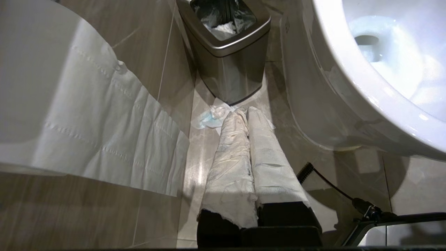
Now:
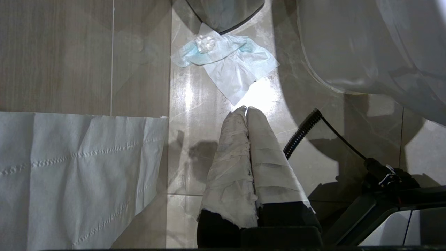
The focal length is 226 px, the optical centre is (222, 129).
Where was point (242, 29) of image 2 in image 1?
[246, 102]
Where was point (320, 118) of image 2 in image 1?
[312, 170]
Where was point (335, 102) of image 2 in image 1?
[324, 157]
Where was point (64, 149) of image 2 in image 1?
[151, 116]
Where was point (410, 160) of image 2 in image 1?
[401, 209]
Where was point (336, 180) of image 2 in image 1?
[334, 228]
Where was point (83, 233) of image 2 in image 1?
[148, 165]
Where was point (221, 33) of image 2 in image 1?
[229, 105]
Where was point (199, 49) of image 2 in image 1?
[213, 116]
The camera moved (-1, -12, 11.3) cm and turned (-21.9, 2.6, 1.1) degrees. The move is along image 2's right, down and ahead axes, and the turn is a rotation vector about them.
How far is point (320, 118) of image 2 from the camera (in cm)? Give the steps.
Same point in image 1: (312, 170)
Lens distortion: small
Corrected for the turn = (312, 170) rotated by (21.9, -2.6, -1.1) degrees = (301, 81)
Parallax in y = 81 - 118 = -37 px
Pixels from centre = 81 - 129 = -48 px
Depth = (focal length * move down - pixels from centre * move ahead) / parallax = (226 * (-12) - (-48) * 11.3) / (-37) = (-2712 - (-542.4)) / (-37) = -2169.6 / (-37) = 58.6 cm
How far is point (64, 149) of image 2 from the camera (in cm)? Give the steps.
Same point in image 1: (151, 116)
Lens distortion: small
Corrected for the turn = (151, 116) rotated by (21.9, -2.6, -1.1) degrees = (130, 23)
Parallax in y = 23 - 149 = -126 px
Pixels from centre = 23 - 129 = -106 px
Depth = (focal length * move down - pixels from centre * move ahead) / parallax = (226 * (-12) - (-106) * 11.3) / (-126) = (-2712 - (-1197.8)) / (-126) = -1514.2 / (-126) = 12.0 cm
